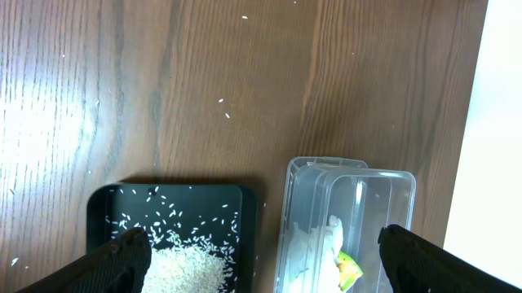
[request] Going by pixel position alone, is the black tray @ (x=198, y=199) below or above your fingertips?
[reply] above
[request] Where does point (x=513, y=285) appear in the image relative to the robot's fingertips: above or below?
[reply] below
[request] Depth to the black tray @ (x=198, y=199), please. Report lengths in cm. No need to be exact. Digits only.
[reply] 35
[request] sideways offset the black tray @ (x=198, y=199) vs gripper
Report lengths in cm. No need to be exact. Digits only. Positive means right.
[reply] -8
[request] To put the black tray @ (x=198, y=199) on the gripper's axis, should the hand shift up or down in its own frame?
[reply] down
